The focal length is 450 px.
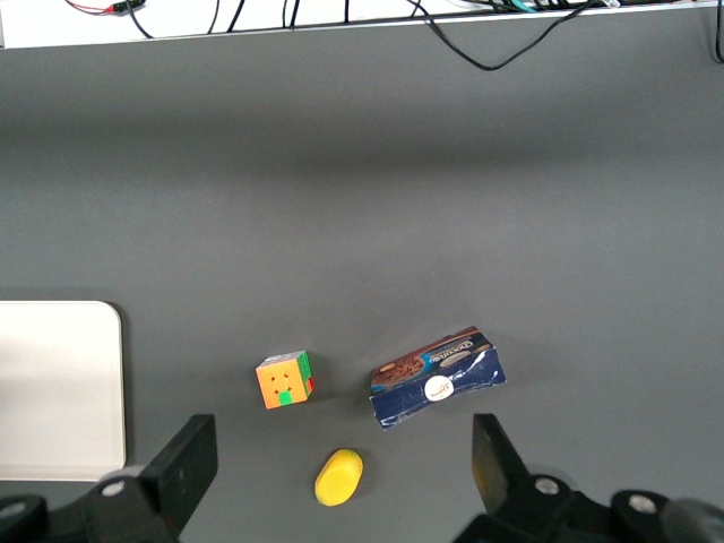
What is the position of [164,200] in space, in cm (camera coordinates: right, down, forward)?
(-28.2, -9.3, 62.2)

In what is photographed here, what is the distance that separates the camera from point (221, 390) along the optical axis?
2.067 ft

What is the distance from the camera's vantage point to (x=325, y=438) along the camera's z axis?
0.628 meters

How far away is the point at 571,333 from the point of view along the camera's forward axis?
614mm

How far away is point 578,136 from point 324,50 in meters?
0.361

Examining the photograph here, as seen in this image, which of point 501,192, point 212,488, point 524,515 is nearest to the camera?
point 524,515

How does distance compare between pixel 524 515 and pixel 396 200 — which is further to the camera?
pixel 396 200

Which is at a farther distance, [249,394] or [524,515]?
[249,394]

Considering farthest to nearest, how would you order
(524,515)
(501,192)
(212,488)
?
1. (212,488)
2. (501,192)
3. (524,515)

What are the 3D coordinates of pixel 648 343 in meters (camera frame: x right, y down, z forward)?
(0.380, 0.102, 0.615)

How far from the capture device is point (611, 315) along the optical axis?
61.3 cm

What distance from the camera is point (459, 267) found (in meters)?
0.614

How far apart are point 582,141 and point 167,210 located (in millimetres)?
571

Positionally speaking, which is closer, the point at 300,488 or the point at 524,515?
the point at 524,515

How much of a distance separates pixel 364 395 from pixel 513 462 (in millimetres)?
533

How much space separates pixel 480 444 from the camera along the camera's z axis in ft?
0.421

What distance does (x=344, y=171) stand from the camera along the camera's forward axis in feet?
2.012

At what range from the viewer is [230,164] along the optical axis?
616 millimetres

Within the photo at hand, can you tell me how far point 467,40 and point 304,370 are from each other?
488 mm

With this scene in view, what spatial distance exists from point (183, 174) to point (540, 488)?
62.2 cm

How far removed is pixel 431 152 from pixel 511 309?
24.1 centimetres

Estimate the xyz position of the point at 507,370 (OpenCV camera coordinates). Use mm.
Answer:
(191, 141, 620)

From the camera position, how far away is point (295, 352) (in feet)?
2.027
